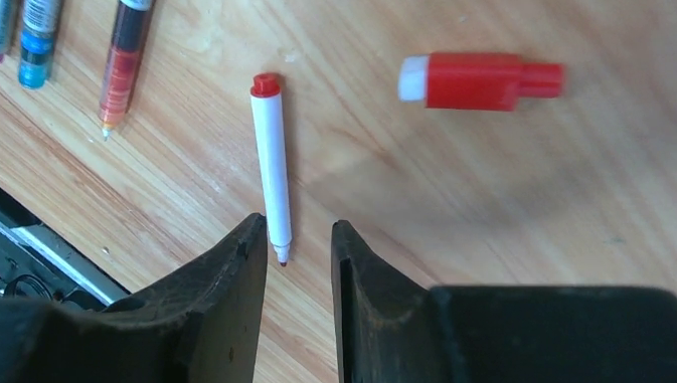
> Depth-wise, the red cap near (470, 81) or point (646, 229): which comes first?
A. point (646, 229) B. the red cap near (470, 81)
B. the red cap near (470, 81)
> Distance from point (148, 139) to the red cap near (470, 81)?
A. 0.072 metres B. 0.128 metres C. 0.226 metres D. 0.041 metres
B. 0.128 metres
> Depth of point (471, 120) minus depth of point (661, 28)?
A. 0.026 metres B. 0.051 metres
A. 0.026 metres
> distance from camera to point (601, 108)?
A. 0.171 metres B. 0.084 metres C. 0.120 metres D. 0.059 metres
C. 0.120 metres
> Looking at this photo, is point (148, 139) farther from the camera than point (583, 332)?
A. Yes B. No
A. Yes
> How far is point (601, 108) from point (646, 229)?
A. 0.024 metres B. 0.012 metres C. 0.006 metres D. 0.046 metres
D. 0.046 metres
